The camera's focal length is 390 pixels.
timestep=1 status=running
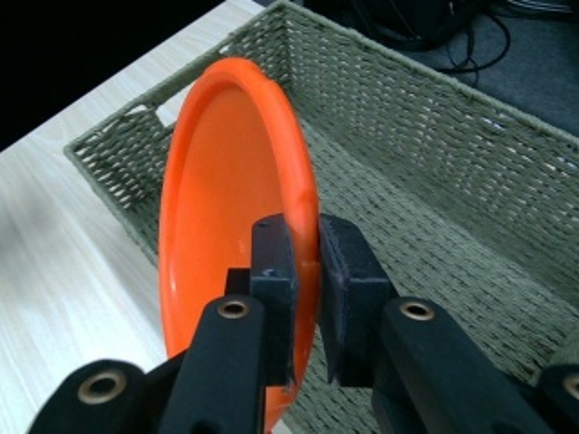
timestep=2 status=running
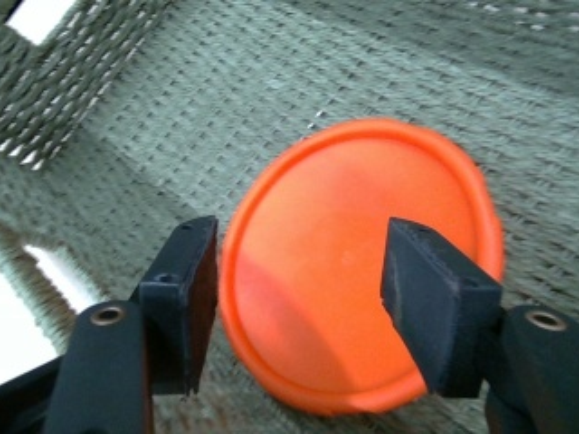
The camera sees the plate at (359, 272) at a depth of 198mm.
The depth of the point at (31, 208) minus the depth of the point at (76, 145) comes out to -91mm.
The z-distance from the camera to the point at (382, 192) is 207mm.
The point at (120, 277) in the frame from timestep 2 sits 232mm from the camera.
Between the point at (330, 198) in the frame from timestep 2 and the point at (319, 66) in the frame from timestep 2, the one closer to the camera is the point at (330, 198) in the frame from timestep 2.
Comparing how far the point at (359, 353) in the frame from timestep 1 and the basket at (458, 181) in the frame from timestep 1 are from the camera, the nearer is the point at (359, 353) in the frame from timestep 1.
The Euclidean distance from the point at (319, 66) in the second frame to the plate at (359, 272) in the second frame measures 151mm.
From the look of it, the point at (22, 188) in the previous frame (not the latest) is 476mm from the camera.
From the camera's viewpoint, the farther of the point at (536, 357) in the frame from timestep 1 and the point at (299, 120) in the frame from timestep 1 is the point at (299, 120) in the frame from timestep 1.
